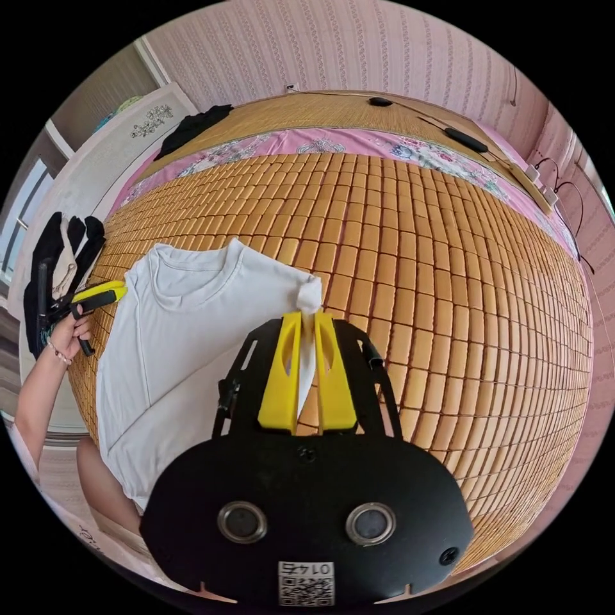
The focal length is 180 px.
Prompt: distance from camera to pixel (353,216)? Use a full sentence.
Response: The distance between the lens and pixel (353,216) is 21.3 cm.

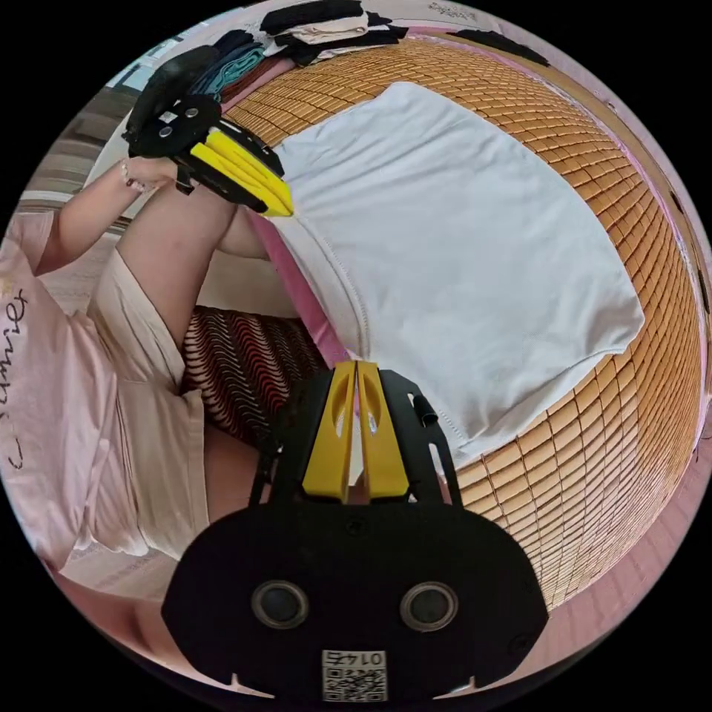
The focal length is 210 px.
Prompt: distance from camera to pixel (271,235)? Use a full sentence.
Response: The distance between the lens and pixel (271,235) is 21.7 cm.

